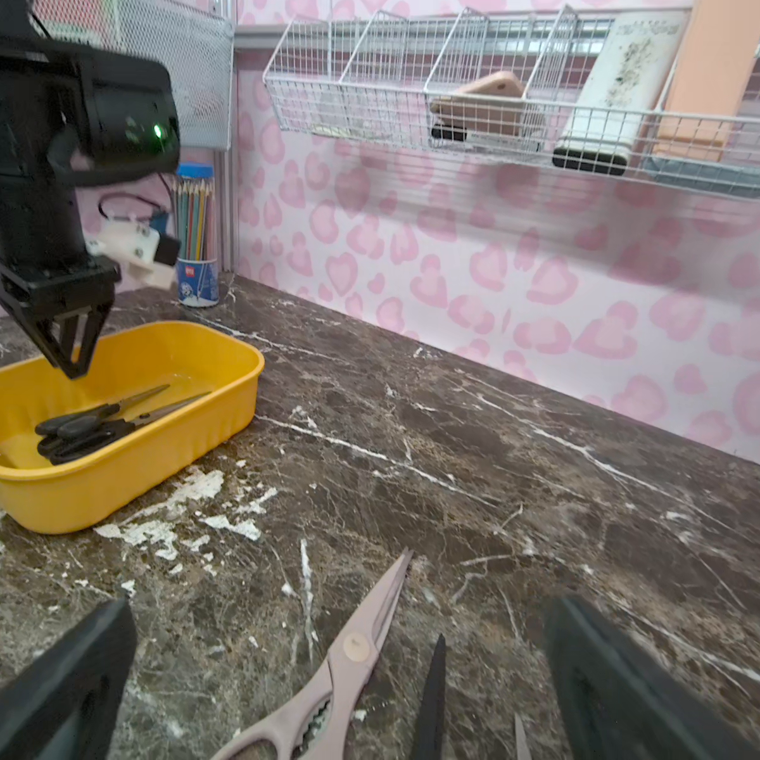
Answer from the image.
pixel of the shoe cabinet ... no shoe cabinet in view
